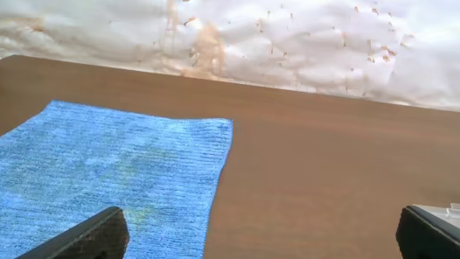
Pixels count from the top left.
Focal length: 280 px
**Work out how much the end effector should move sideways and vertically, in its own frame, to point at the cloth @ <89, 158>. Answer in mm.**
left by 227 mm; down by 131 mm

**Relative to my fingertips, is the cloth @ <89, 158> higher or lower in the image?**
higher

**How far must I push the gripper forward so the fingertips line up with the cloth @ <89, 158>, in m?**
approx. 0.215 m

